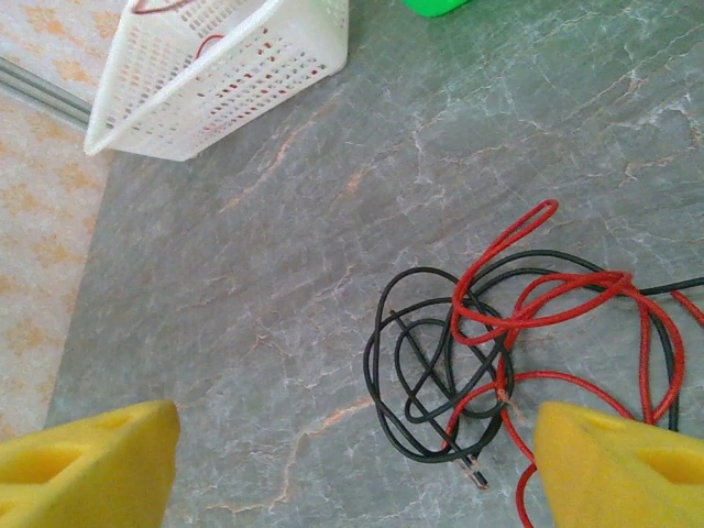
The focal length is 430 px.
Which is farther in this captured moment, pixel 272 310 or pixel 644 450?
pixel 272 310

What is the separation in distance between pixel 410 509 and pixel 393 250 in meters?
0.16

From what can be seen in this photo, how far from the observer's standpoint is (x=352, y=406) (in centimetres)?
28.6

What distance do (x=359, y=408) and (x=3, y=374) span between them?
633mm

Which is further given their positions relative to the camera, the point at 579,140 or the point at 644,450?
the point at 579,140

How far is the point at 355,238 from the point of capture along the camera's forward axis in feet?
1.08

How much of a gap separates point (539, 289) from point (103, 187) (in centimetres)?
81.7

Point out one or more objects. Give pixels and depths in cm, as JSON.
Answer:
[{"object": "white basket", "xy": [209, 66], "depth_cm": 34.7}]

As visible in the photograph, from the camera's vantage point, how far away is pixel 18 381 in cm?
64.2

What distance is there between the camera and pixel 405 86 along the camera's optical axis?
0.34m

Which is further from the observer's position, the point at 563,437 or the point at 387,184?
the point at 387,184

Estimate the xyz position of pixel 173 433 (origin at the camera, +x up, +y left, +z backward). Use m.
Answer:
(-0.037, 0.039, -0.092)

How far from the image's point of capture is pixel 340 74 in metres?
0.40

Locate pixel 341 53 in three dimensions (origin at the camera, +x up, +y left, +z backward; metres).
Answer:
(0.185, 0.013, -0.383)

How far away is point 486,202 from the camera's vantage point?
268 mm

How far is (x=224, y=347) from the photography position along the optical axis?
0.39 meters

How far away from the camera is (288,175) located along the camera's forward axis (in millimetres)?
406

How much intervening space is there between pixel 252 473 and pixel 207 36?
56.4 cm
